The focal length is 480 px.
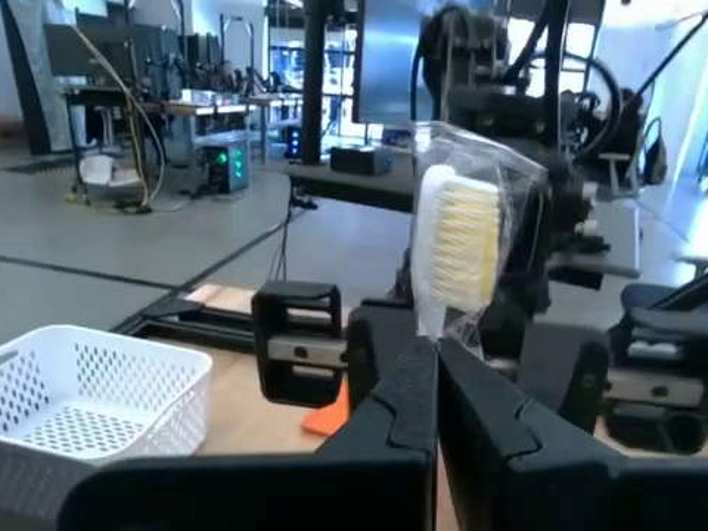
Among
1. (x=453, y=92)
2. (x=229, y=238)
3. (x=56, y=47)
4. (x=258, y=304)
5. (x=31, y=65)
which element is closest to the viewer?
(x=258, y=304)

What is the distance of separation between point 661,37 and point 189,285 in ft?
15.24

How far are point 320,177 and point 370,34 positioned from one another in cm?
31.5

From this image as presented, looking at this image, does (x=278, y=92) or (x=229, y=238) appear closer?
(x=229, y=238)

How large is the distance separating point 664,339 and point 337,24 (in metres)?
1.08

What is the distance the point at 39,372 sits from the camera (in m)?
0.49

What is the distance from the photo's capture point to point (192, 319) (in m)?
0.68

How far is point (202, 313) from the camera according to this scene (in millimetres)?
690

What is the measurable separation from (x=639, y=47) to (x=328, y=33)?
14.711 ft

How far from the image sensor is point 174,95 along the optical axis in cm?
480.3

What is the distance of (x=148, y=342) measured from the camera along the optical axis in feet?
1.57

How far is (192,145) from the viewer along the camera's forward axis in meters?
4.78

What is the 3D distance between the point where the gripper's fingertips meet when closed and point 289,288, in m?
0.11

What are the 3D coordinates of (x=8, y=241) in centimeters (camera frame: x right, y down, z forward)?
(-233.7, -16.4, 338.3)

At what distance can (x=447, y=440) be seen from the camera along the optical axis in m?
0.09

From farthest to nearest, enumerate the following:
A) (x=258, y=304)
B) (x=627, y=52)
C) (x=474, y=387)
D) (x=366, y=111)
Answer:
1. (x=627, y=52)
2. (x=366, y=111)
3. (x=258, y=304)
4. (x=474, y=387)

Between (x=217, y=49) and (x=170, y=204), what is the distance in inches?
69.57

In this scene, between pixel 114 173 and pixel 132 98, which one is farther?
pixel 114 173

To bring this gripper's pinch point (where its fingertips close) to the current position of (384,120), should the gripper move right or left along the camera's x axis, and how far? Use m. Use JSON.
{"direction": "right", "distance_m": 0.046}

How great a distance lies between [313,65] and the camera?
1.08 metres

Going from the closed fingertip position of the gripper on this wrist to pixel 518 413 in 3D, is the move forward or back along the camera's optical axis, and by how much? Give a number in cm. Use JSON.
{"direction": "back", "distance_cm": 4.1}

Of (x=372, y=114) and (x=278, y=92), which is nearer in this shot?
(x=372, y=114)

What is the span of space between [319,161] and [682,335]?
3.433ft

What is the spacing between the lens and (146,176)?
4420 mm

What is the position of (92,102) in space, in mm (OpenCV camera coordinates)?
(-2198, -1373, 4174)

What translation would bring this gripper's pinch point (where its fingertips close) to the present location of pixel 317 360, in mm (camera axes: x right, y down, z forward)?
(-33, 20, 95)

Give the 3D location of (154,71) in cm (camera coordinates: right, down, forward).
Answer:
(-177.6, -173.2, 439.1)
